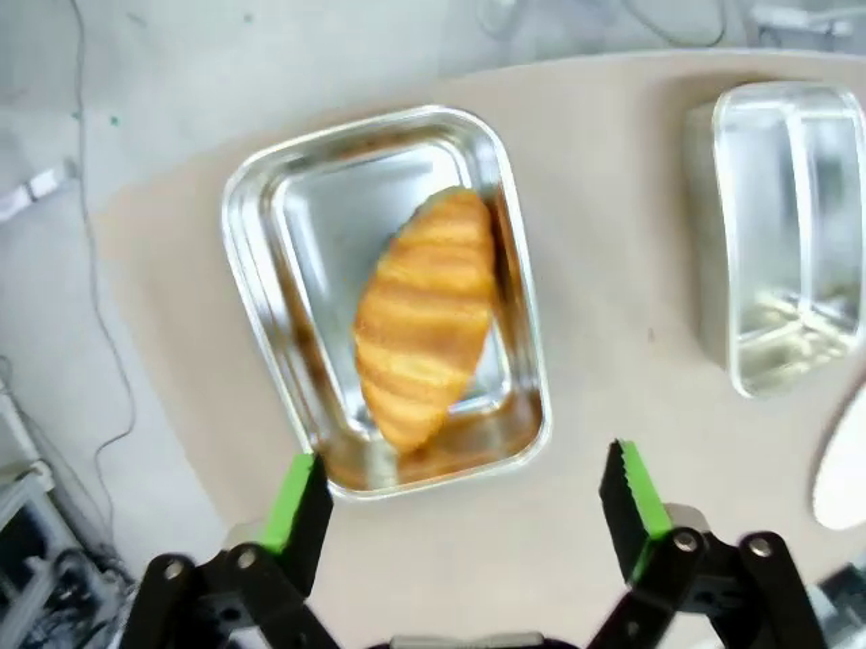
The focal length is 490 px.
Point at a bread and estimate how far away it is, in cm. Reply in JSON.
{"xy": [425, 307], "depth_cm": 22.2}
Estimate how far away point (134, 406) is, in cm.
122.8
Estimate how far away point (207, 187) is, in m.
0.24
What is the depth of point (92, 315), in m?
1.14
